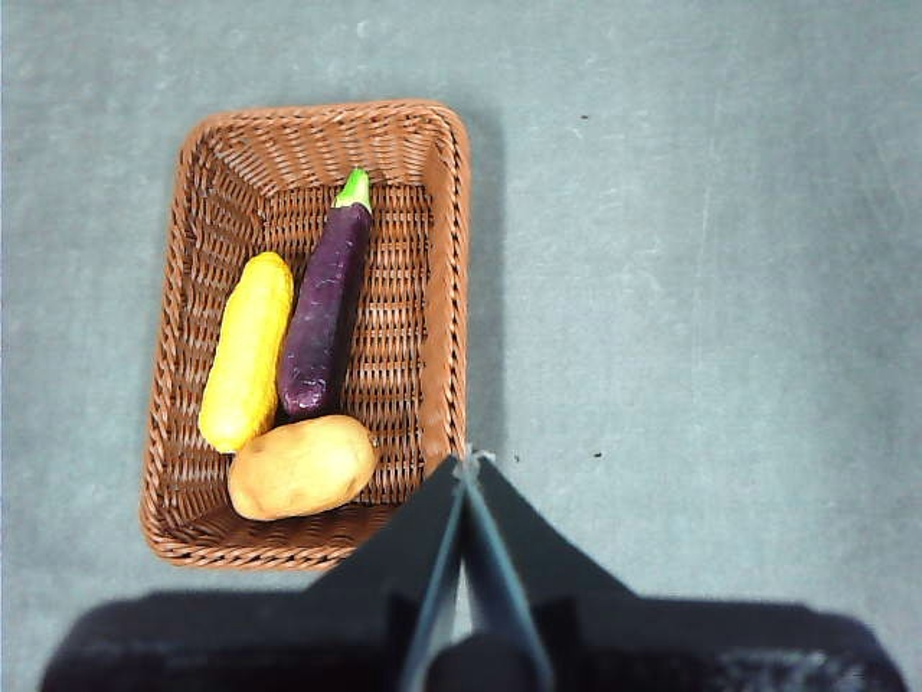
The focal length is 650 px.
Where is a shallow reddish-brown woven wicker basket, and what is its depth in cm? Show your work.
Pixel: (450, 276)
Edge pixels: (301, 568), (309, 107)
Apparent span = sqrt((309 - 301)^2 + (568 - 107)^2) = 461 px
True span ≈ 28.9 cm
Depth = focal length * true span / apparent span = 650 * 28.9 / 461 = 40.7 cm
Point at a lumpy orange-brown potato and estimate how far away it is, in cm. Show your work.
Pixel: (300, 464)
Edge pixels: (228, 484), (375, 453)
Apparent span = sqrt((375 - 228)^2 + (484 - 453)^2) = 150 px
True span ≈ 8.6 cm
Depth = focal length * true span / apparent span = 650 * 8.6 / 150 = 37.3 cm
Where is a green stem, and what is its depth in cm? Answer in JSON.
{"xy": [355, 189], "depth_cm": 43.3}
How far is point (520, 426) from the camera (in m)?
0.440
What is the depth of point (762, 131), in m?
0.469
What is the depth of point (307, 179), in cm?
47.6
